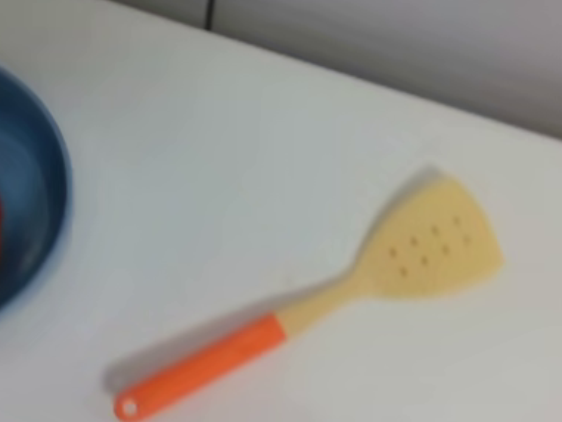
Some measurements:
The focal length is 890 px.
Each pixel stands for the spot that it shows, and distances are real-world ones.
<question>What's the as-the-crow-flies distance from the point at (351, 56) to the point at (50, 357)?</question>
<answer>about 0.209 m</answer>
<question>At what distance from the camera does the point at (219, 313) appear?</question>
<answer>about 0.388 m</answer>
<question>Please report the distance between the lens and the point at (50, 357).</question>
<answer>about 0.375 m</answer>
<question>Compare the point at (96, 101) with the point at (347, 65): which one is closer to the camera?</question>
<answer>the point at (96, 101)</answer>
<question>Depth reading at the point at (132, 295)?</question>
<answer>about 0.384 m</answer>
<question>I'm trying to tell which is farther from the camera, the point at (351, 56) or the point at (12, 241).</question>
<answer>the point at (351, 56)</answer>
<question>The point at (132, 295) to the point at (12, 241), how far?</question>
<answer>about 0.055 m</answer>
